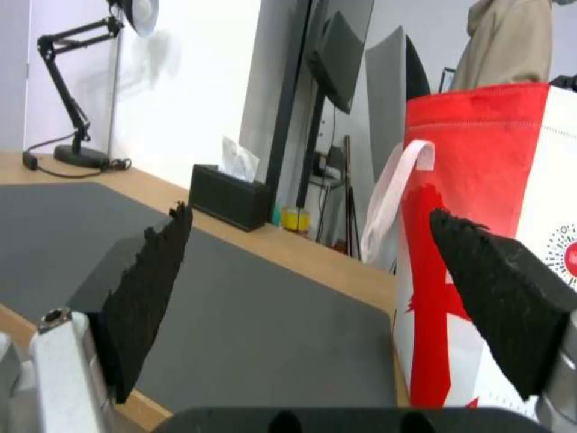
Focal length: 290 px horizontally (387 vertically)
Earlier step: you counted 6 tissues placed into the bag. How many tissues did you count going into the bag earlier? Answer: 6 tissues
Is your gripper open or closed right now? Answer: My gripper is open.
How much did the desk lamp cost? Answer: I can't tell the lamp's price from the photo.
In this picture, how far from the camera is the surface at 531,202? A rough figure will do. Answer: About 23 centimeters
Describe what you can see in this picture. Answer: Between two dark gripper fingers there is a wooden-edged table with a large dark grey mat, a black desk lamp, a black tissue box and a red and white bag on the right.
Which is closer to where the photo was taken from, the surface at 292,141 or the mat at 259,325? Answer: The mat at 259,325
